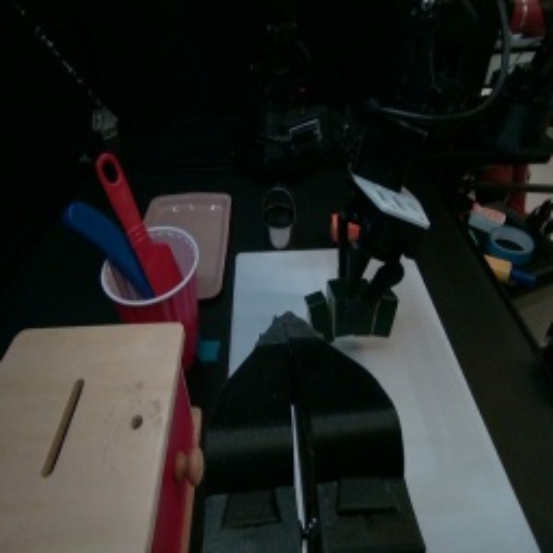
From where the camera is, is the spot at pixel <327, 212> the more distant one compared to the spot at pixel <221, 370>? yes
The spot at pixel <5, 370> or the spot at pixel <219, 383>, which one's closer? Closer: the spot at pixel <5, 370>
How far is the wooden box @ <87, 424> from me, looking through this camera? It's roughly 20.2 cm from the lens.
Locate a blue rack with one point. I don't see the blue rack anywhere in the frame.
